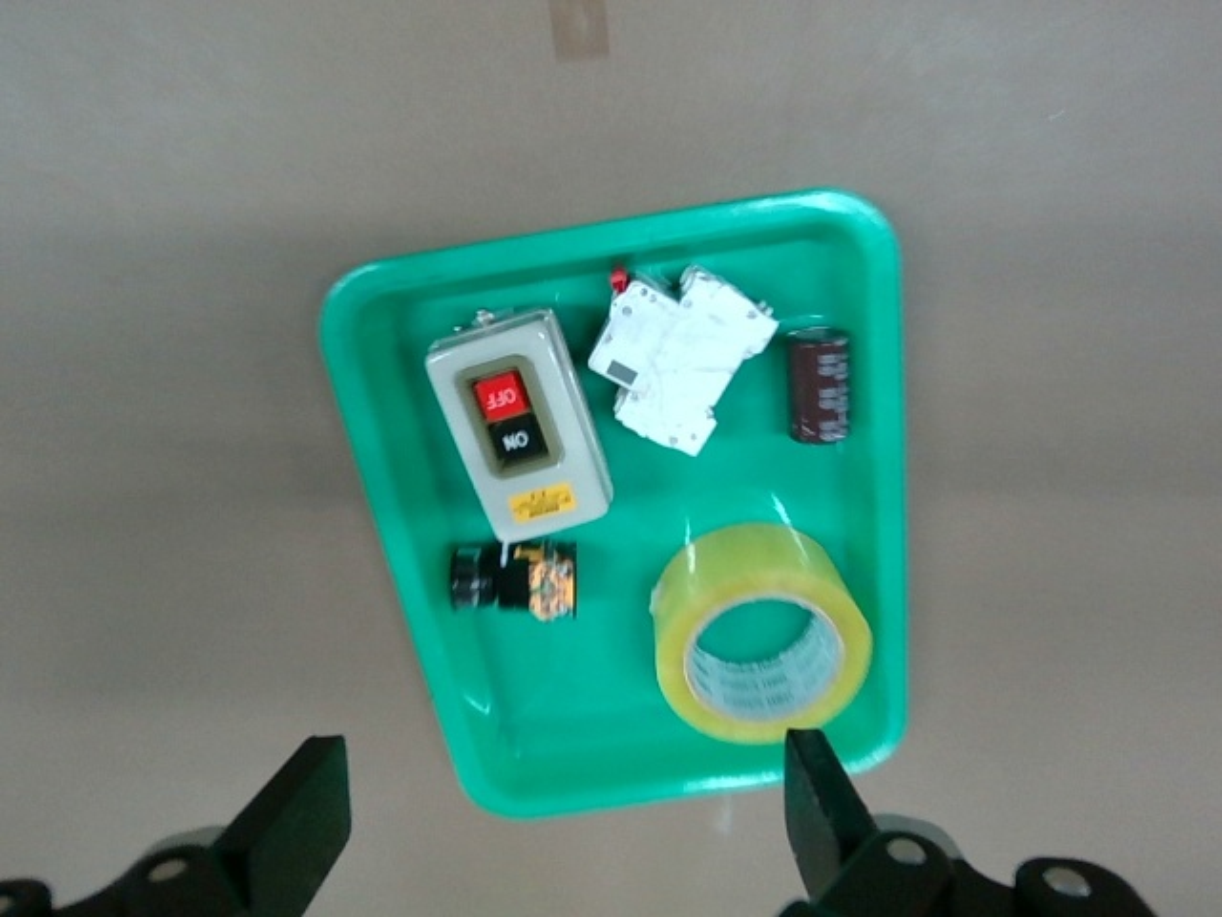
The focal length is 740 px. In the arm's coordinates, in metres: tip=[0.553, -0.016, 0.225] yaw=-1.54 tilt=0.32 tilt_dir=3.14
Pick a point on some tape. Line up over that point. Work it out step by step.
Tape: pixel (760, 631)
Where the gripper would land: (597, 435)
Gap right in the image ~ 0.090 m
Gap up in the image ~ -0.140 m
Image right, in the arm's axes = (cos(yaw), sin(yaw)) = (cos(-1.54), sin(-1.54)) = (0.031, -1.000)
Image up, in the arm's axes = (-sin(yaw), cos(yaw)) = (1.000, 0.031)
Move = gap right * image right + gap up * image up = 0.090 * (0.031, -1.000) + (-0.140) * (1.000, 0.031) = (-0.137, -0.094) m
New position = tip + move = (0.553, -0.016) + (-0.137, -0.094) = (0.416, -0.110) m
Length of the move = sqrt((-0.137)**2 + (-0.094)**2) = 0.166 m
Lined up before the move (within 0.02 m)? 0.166 >= 0.02, so no
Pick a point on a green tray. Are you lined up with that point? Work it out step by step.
Green tray: pixel (558, 721)
Where the gripper would land: (597, 435)
Gap right in the image ~ -0.031 m
Gap up in the image ~ -0.202 m
Image right, in the arm's axes = (cos(yaw), sin(yaw)) = (cos(-1.54), sin(-1.54)) = (0.031, -1.000)
Image up, in the arm's axes = (-sin(yaw), cos(yaw)) = (1.000, 0.031)
Move = gap right * image right + gap up * image up = -0.031 * (0.031, -1.000) + (-0.202) * (1.000, 0.031) = (-0.203, 0.025) m
New position = tip + move = (0.553, -0.016) + (-0.203, 0.025) = (0.350, 0.009) m
Length of the move = sqrt((-0.203)**2 + 0.025**2) = 0.205 m
Lined up (within 0.02 m)? 0.205 >= 0.02, so no
